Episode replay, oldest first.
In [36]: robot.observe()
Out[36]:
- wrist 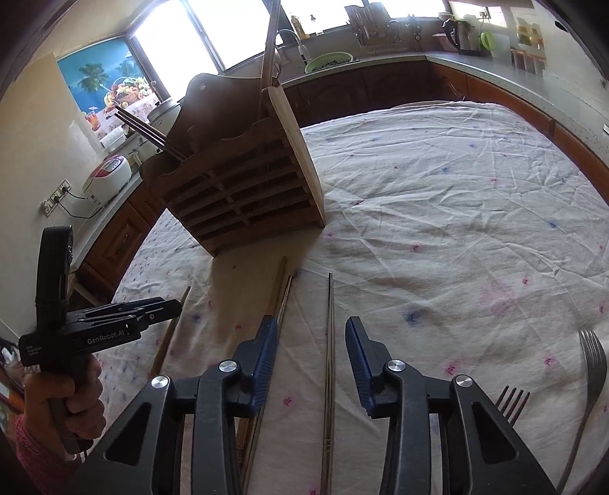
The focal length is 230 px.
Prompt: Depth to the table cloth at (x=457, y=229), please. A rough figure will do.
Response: 17 cm

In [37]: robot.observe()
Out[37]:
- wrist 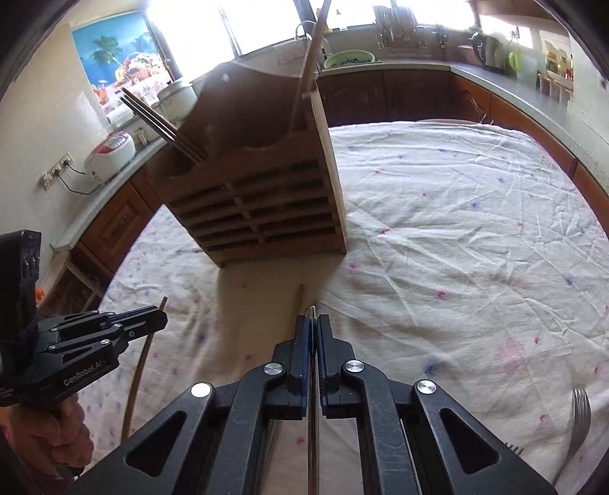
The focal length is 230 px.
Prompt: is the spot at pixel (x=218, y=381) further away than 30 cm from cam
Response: Nope

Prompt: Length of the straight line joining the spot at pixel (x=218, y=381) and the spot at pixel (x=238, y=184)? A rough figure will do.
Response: 15 cm

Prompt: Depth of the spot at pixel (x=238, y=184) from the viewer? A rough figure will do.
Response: 16 cm

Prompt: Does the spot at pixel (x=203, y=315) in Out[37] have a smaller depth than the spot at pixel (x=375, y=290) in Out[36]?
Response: Nope

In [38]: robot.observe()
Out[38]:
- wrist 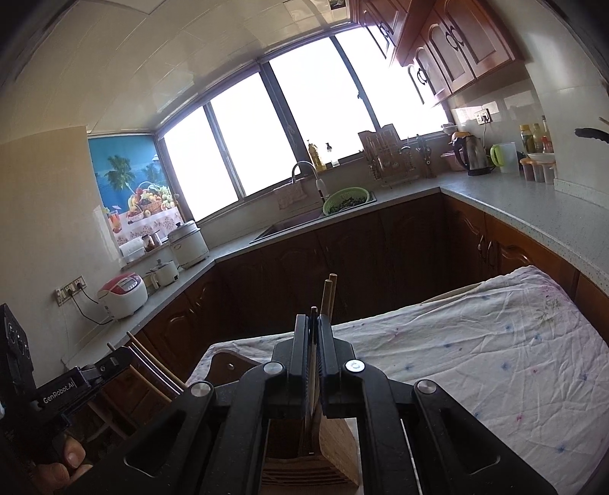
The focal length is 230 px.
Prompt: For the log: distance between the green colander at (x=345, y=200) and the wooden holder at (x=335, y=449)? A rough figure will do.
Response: 145 cm

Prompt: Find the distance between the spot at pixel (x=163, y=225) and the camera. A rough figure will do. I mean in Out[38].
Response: 187 cm

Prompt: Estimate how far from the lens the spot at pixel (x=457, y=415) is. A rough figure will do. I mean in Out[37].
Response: 5 cm

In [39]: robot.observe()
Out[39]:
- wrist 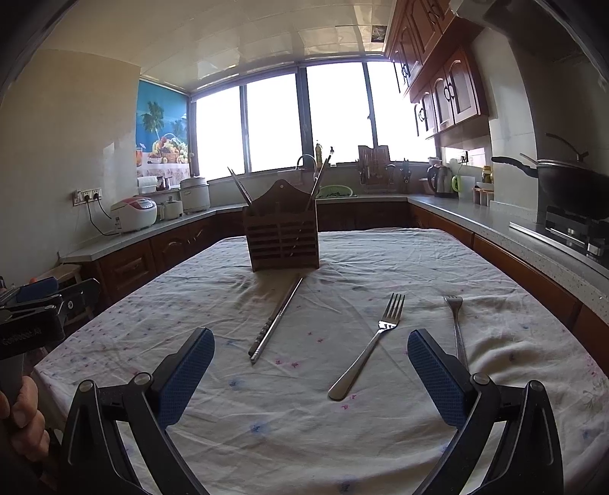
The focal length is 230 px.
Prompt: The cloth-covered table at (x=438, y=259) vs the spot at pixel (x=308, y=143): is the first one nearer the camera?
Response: Yep

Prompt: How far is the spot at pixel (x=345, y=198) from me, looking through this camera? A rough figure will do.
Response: 151 cm

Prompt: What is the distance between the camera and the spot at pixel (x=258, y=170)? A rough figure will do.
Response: 230 cm

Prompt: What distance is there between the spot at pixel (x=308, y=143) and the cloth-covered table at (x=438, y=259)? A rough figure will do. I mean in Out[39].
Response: 204 cm

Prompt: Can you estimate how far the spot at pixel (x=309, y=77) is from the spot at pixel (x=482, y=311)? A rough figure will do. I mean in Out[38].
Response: 204 cm

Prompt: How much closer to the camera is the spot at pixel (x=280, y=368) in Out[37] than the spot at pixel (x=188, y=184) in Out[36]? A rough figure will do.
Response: 11 cm

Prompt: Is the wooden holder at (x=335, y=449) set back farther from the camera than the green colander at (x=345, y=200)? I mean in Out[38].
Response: Nope

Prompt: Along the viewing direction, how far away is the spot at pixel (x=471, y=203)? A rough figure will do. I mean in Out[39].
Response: 105 cm

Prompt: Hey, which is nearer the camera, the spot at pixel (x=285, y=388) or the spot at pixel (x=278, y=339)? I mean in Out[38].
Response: The spot at pixel (x=285, y=388)

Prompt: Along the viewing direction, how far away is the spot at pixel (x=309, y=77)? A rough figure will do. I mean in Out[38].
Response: 151 cm

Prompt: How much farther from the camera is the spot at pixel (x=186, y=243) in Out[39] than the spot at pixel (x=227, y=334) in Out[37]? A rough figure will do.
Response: 119 cm

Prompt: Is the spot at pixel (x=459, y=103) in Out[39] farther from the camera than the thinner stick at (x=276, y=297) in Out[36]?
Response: Yep

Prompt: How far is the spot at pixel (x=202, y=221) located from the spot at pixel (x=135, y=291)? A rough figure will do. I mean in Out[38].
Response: 124 cm

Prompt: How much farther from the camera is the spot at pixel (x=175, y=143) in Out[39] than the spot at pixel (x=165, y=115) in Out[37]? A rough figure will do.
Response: 80 cm

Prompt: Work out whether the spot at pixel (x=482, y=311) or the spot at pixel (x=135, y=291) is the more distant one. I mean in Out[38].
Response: The spot at pixel (x=135, y=291)

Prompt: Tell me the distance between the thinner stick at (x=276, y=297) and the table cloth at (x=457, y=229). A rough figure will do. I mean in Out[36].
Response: 16 cm

